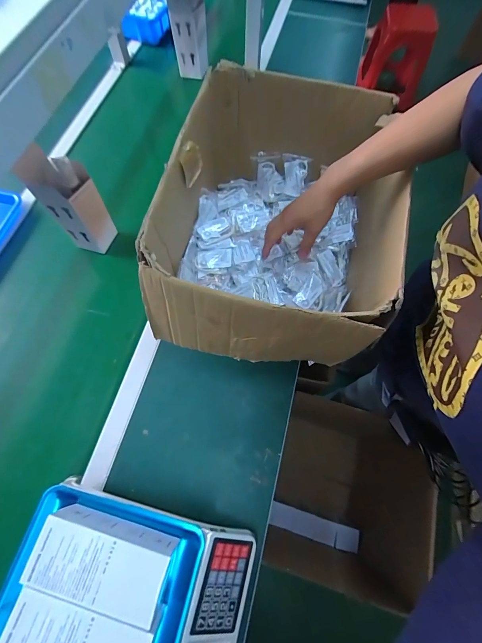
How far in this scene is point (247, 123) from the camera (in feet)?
2.014

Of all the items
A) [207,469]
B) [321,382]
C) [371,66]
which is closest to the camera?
[207,469]

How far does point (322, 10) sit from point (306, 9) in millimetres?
63

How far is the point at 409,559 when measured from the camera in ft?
3.139

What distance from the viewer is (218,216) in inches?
26.23

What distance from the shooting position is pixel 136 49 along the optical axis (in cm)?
105.1

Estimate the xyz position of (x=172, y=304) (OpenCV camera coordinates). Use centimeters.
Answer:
(-9.8, -2.5, 42.9)

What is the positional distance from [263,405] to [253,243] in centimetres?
34.5

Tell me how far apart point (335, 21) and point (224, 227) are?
119.6 cm

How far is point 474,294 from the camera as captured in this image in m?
0.282

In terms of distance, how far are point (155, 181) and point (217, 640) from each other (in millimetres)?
1369

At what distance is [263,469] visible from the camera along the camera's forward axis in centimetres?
55.0

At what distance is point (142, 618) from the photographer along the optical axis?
13.29 inches

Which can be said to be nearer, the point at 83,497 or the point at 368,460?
the point at 83,497

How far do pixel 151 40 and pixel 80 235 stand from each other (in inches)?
35.92

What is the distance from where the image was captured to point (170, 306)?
435 millimetres

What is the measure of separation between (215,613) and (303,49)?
1.720 metres

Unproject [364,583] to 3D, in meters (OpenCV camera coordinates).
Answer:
(0.376, 0.800, 0.908)

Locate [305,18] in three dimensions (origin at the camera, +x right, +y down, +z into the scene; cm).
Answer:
(25.0, -118.0, 116.1)

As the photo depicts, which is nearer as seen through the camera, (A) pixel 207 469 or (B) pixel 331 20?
(A) pixel 207 469

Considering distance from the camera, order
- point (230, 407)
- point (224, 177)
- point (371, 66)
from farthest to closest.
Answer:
point (371, 66) → point (224, 177) → point (230, 407)

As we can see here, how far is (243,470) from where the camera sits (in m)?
0.549

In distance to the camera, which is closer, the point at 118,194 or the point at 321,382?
the point at 321,382
